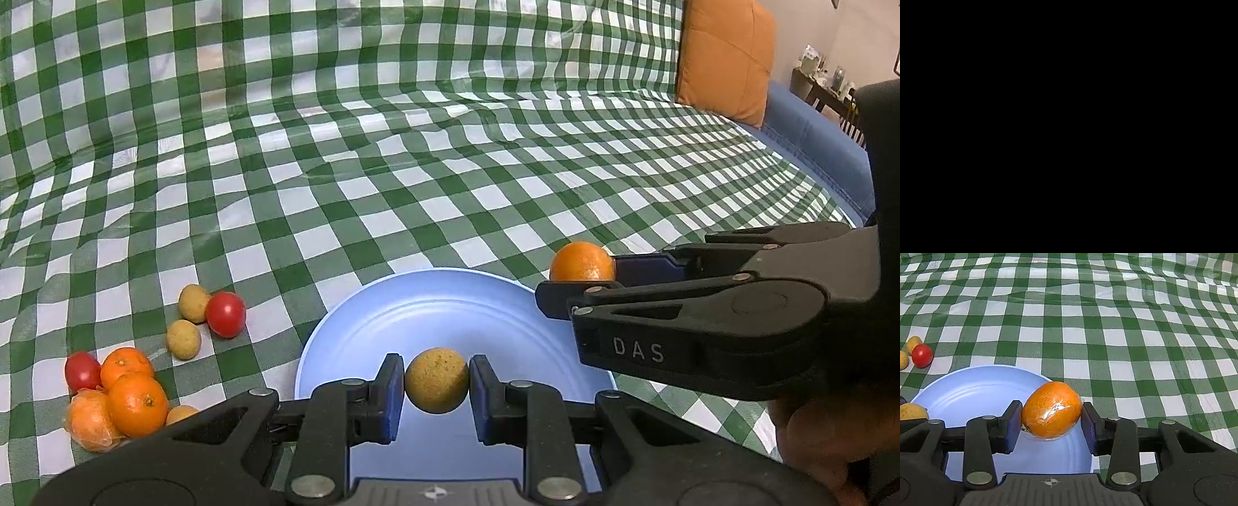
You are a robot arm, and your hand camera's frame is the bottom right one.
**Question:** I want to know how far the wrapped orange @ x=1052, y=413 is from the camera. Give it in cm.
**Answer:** 13 centimeters.

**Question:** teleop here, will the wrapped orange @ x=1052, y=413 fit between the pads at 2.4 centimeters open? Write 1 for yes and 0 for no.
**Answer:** 0

